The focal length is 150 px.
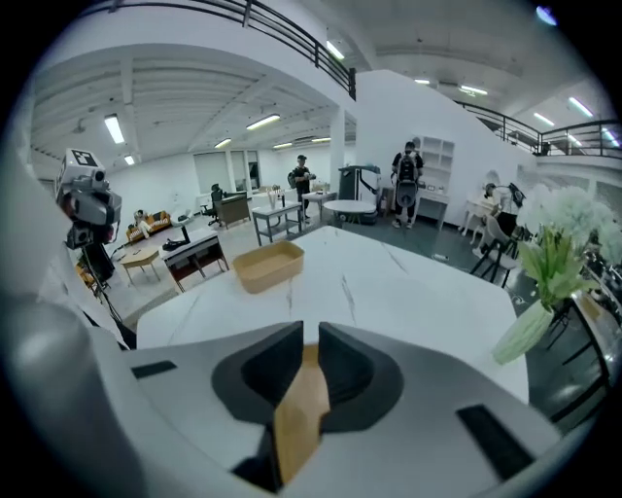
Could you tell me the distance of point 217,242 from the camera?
4.521 feet

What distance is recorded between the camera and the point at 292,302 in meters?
0.28

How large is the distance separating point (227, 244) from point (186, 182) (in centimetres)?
430.7

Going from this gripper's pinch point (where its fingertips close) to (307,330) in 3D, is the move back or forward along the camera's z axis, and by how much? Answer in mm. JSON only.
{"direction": "forward", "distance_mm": 121}

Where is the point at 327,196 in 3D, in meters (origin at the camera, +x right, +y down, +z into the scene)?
(0.288, -1.113, 2.957)

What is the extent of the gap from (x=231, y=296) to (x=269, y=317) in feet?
0.36

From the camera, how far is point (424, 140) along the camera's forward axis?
219.0 cm

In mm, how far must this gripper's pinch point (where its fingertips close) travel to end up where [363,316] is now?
184

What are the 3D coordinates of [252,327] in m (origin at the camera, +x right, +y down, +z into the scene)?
(-0.107, 0.135, 0.229)

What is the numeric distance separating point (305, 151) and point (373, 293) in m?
6.24

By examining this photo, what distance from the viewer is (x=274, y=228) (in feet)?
7.38

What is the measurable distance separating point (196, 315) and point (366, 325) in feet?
1.08

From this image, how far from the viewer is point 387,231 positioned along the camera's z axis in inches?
96.54

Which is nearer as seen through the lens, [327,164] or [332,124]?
[332,124]

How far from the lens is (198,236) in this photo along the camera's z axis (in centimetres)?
127.2

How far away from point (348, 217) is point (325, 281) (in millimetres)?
2704

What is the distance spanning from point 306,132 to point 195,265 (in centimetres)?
558.2

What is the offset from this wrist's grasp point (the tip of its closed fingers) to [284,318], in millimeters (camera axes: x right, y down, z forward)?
(-45, 70, 140)

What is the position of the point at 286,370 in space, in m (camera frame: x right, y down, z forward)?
(-0.018, 0.080, 0.081)

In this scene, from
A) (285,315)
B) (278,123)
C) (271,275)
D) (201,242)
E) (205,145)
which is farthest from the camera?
(205,145)

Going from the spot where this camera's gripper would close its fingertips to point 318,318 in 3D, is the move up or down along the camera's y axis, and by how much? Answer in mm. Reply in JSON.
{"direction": "down", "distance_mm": 69}

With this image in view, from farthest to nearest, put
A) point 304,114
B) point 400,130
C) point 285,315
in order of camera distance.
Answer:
point 304,114 > point 400,130 > point 285,315

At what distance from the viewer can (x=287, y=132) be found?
4502mm

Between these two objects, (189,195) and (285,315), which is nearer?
(285,315)

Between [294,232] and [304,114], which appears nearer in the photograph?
[294,232]

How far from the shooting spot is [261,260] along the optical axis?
1.293 ft

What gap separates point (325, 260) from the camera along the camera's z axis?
406 mm
